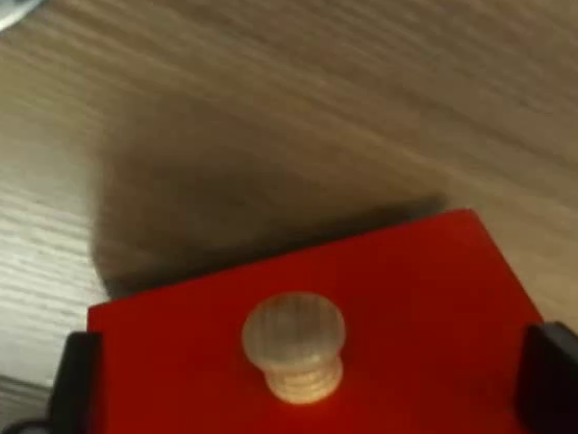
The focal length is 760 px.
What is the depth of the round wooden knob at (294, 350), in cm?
18.8
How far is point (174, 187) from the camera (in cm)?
21.5
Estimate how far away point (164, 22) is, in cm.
18.3
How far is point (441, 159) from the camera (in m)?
0.213
